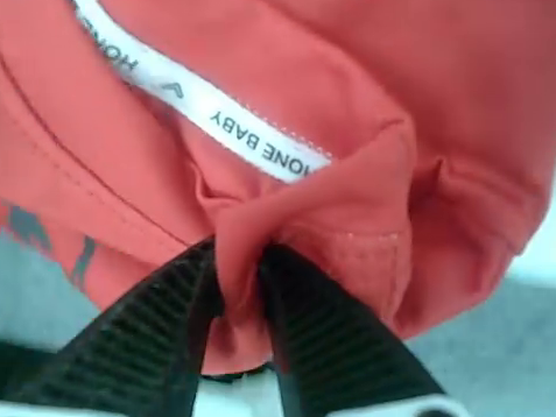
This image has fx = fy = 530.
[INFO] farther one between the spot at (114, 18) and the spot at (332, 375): the spot at (114, 18)
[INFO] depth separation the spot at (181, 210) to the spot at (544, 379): 9cm
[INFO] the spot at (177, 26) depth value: 13cm
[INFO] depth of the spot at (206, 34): 13cm
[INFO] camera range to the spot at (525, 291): 20cm
